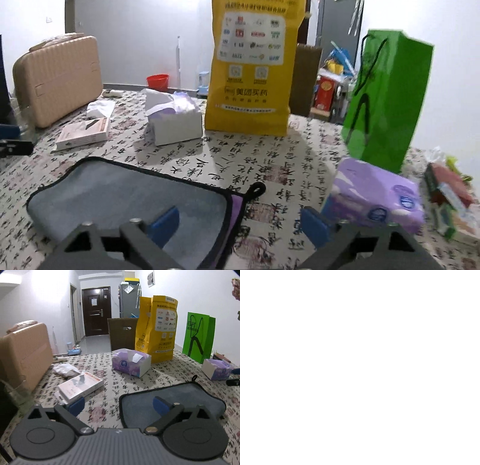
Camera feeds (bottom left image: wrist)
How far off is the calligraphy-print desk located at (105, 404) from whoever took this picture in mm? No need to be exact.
about 299 millimetres
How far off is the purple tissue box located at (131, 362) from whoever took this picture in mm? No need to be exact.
about 394 millimetres
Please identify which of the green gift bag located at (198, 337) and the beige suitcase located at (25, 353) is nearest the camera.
the beige suitcase
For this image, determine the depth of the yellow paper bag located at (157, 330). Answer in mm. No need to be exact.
about 416 millimetres
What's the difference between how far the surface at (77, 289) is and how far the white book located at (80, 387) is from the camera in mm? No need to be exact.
about 2775 millimetres
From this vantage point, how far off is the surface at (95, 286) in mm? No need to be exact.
about 3522 millimetres
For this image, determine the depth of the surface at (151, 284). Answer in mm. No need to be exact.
about 1716 millimetres
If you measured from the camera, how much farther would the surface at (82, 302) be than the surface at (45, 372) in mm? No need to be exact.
about 3352 millimetres
